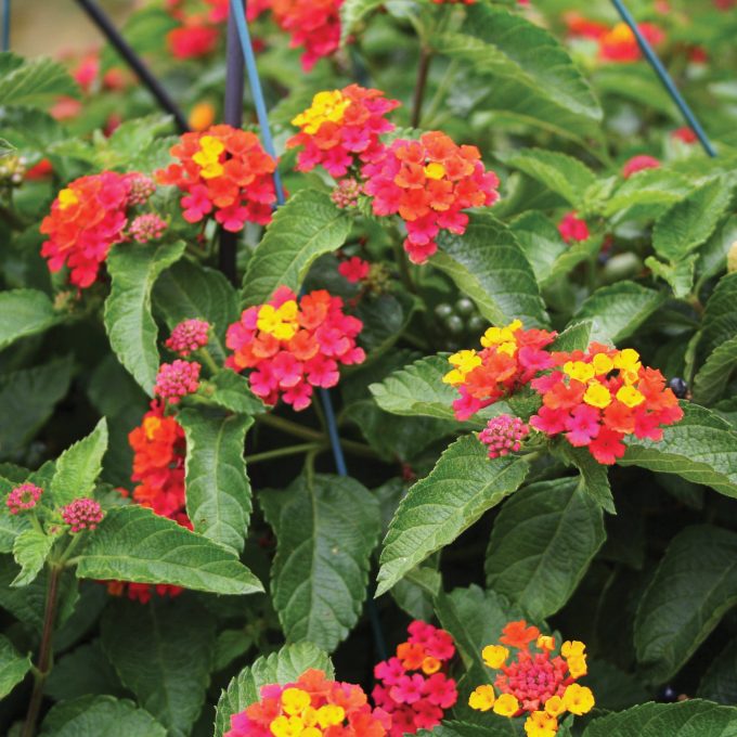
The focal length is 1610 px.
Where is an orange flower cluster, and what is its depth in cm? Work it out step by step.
Location: (157, 485)
Edge pixels: (144, 602), (162, 406)
Size in the image = √((162 − 144)² + (602 − 406)²) = 197 px
Physical size ≈ 6.1 cm
Distance = focal length × physical size ÷ size in the image = 1610 × 6.1 ÷ 197 = 49.9 cm
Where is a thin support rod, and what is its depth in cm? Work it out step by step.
Location: (235, 121)
Edge pixels: (231, 13), (231, 282)
Size in the image = 282 − 13 = 269 px
Physical size ≈ 9.2 cm
Distance = focal length × physical size ÷ size in the image = 1610 × 9.2 ÷ 269 = 55.1 cm
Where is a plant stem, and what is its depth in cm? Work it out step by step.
Location: (421, 85)
Edge pixels: (414, 127), (426, 48)
Size in the image = √((426 − 414)² + (127 − 48)²) = 80 px
Physical size ≈ 3.0 cm
Distance = focal length × physical size ÷ size in the image = 1610 × 3.0 ÷ 80 = 60.4 cm
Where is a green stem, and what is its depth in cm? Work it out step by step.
Location: (284, 452)
Edge pixels: (246, 460), (324, 444)
Size in the image = √((324 − 246)² + (460 − 444)²) = 80 px
Physical size ≈ 2.6 cm
Distance = focal length × physical size ÷ size in the image = 1610 × 2.6 ÷ 80 = 52.3 cm
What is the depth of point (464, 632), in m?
0.48
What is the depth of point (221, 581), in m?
0.45
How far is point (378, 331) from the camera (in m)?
0.53
